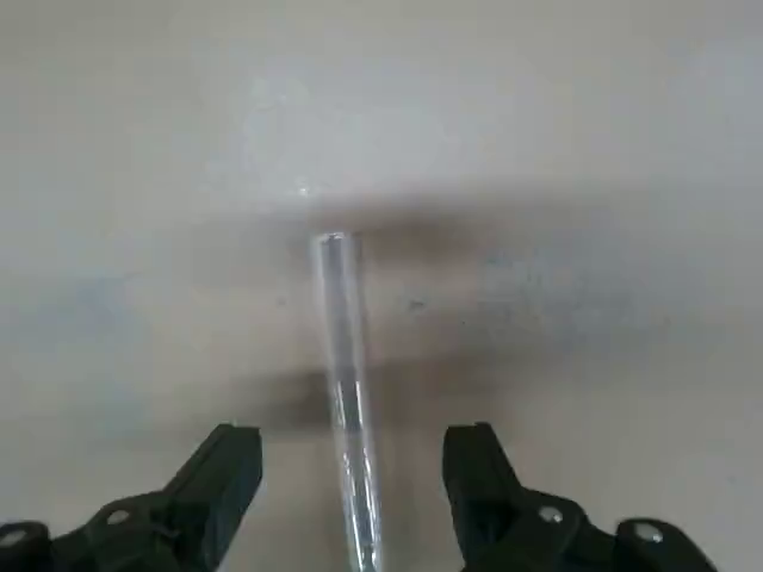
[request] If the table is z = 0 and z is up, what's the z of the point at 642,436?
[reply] It's 0 millimetres up.
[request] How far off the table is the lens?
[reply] The camera is at 203 millimetres.
